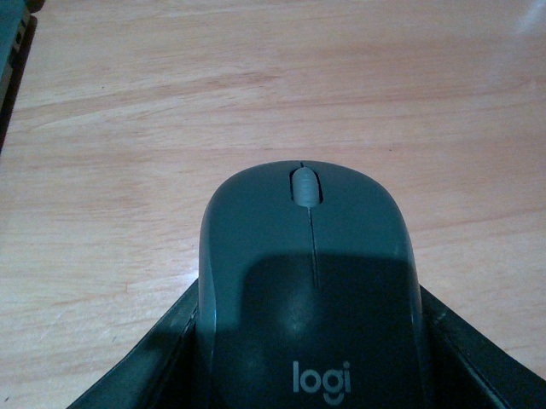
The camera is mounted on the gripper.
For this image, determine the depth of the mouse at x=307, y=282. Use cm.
7
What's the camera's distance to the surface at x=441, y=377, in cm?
7
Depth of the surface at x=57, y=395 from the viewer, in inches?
4
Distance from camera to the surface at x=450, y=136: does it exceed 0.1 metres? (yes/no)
yes
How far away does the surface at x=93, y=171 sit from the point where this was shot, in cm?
13
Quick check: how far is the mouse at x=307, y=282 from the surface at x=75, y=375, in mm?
76
